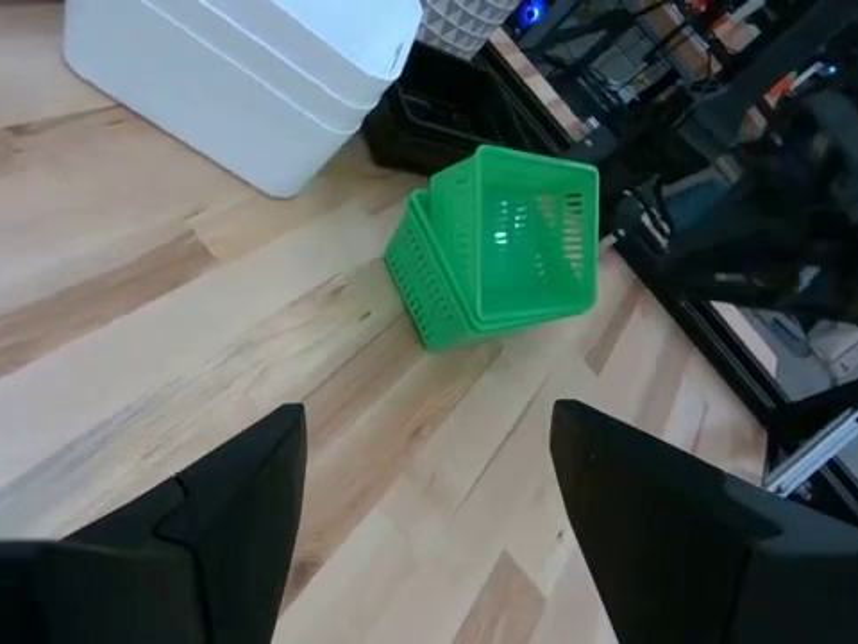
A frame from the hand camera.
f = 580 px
gripper approach distance the white basket at 133,52:
0.289 m
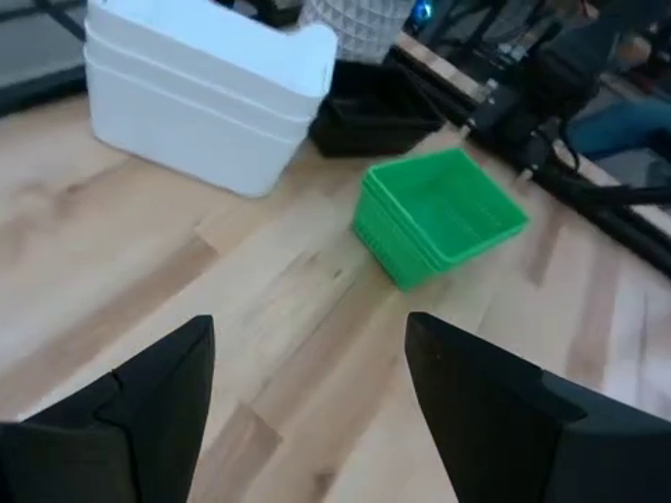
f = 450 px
gripper approach distance the white basket at 147,120:
0.306 m
